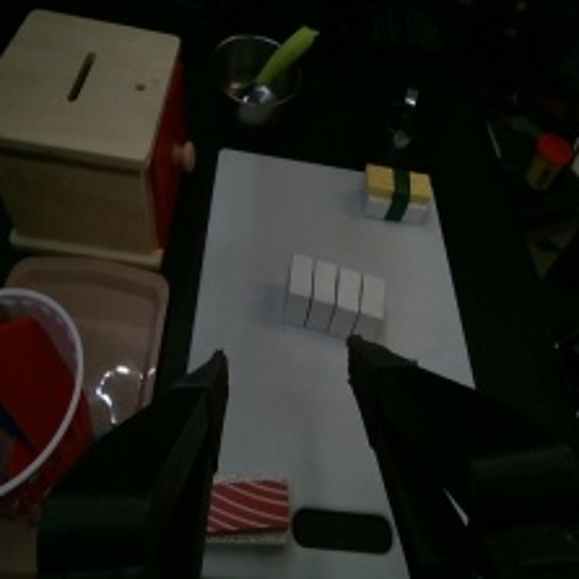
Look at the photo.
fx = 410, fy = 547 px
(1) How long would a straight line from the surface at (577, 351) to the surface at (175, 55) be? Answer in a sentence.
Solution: Measured point to point, the surface at (577, 351) and the surface at (175, 55) are 0.446m apart.
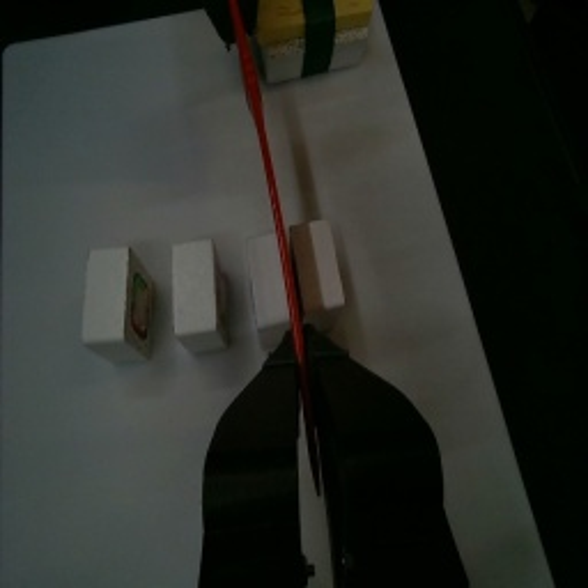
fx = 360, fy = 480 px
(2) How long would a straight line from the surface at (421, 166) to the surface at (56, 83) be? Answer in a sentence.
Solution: Measured point to point, the surface at (421, 166) and the surface at (56, 83) are 0.250m apart.
